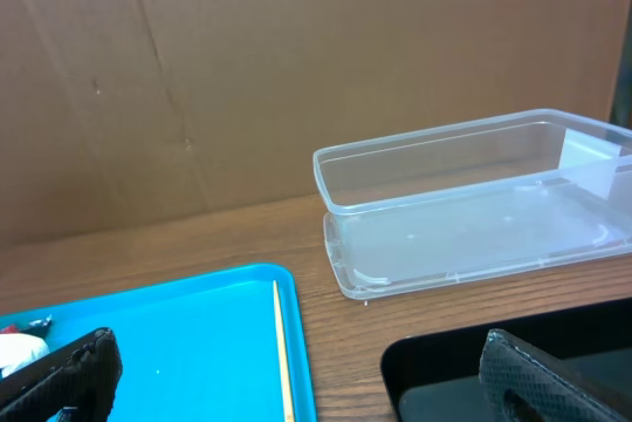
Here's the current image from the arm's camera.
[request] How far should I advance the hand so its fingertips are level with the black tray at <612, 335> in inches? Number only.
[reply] 5.6
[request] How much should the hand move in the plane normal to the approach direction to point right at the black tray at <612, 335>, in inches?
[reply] 9.0 to the right, then 5.0 down
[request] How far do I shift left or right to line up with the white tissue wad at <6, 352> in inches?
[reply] 10.7 to the left
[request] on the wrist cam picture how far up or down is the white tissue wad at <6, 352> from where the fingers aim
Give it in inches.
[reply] 7.7 down
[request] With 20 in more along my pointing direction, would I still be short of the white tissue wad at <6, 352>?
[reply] No
